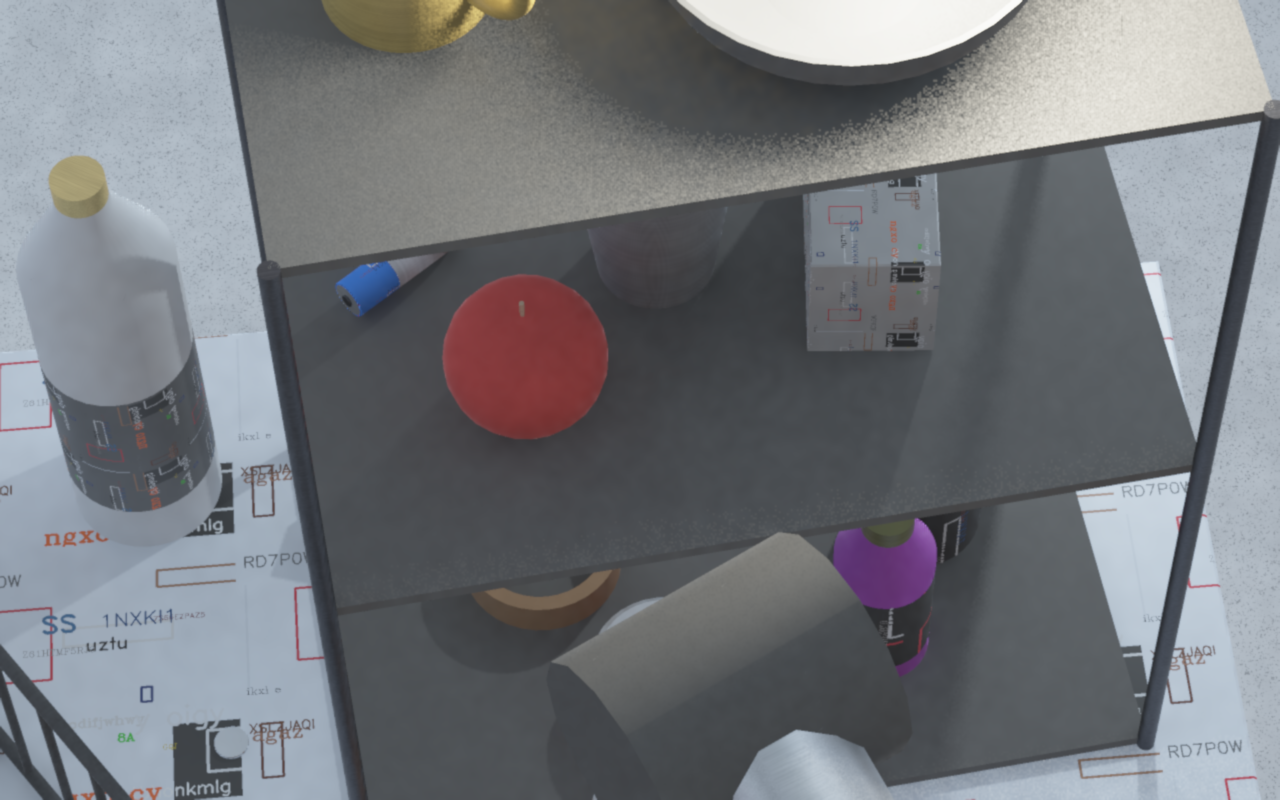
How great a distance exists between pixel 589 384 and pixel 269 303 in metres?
0.29

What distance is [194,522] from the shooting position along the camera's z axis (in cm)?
228.4

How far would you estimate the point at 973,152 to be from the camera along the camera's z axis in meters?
1.69

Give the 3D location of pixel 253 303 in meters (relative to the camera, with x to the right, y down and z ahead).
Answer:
(-0.325, -0.081, 3.250)

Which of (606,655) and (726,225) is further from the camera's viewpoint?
(726,225)

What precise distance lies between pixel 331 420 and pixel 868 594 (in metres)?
0.34

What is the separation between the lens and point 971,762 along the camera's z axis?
219.1cm

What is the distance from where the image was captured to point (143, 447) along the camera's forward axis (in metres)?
2.19

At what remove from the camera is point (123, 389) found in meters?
2.14

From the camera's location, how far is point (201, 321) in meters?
3.24

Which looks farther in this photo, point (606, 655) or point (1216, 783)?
point (1216, 783)

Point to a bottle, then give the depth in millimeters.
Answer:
(119, 360), 2117 millimeters

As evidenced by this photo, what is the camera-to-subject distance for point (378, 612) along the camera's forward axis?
224.9 centimetres

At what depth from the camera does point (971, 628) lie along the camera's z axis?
223.7 centimetres

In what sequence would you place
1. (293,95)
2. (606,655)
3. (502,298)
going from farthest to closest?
(502,298) → (293,95) → (606,655)

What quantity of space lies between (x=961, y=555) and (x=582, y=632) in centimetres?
22.7

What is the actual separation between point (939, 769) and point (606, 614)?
215 mm

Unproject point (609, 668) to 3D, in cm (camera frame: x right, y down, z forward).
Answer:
(-1.2, 10.5, 150.4)
